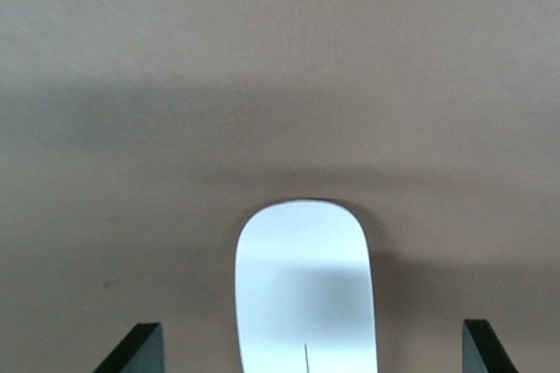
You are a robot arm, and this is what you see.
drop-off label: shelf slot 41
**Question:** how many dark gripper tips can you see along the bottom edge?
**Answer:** there are two dark gripper tips at the bottom edge.

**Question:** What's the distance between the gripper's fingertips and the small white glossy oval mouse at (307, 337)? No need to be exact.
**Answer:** 73 millimeters

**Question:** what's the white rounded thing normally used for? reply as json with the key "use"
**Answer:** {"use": "moving the cursor and clicking on a computer"}

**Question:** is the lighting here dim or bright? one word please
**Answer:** dim

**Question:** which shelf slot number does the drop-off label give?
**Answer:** the drop-off label gives shelf slot 41.

